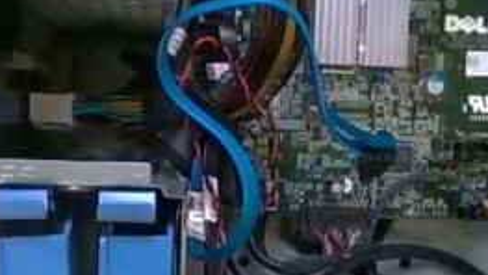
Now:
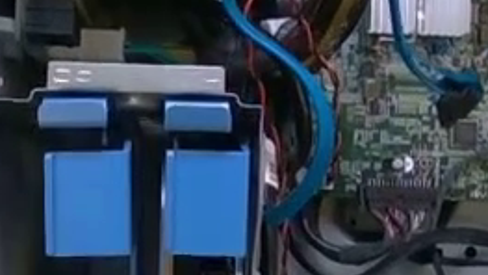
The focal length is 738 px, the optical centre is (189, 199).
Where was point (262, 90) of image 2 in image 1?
[201, 142]
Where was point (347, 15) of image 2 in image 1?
[279, 76]
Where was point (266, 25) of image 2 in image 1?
[211, 71]
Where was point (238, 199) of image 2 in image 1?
out of view
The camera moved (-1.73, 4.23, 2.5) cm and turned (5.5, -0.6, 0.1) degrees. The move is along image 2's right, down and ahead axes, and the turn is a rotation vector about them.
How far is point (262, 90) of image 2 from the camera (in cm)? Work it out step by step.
Same point in image 1: (201, 142)
Lens distortion: small
Corrected for the turn = (201, 142) rotated by (-5.5, 0.6, -0.1) degrees = (209, 213)
Shift in y = 213 - 90 = 123 px
Pixels from centre = 213 - 199 = 14 px
Depth = (focal length × move down - pixels from centre × move ahead) / shift = (738 × 4.23 - 14 × 2.5) / 123 = (3121.74 - 35) / 123 = 3086.74 / 123 = 25.1 cm
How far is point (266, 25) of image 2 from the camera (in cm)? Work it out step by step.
Same point in image 1: (211, 71)
Lens distortion: small
Corrected for the turn = (211, 71) rotated by (-5.5, 0.6, -0.1) degrees = (218, 143)
Shift in y = 143 - 25 = 118 px
Pixels from centre = 143 - 199 = -56 px
Depth = (focal length × move down - pixels from centre × move ahead) / shift = (738 × 4.23 - (-56) × 2.5) / 118 = (3121.74 - (-140)) / 118 = 3261.74 / 118 = 27.6 cm
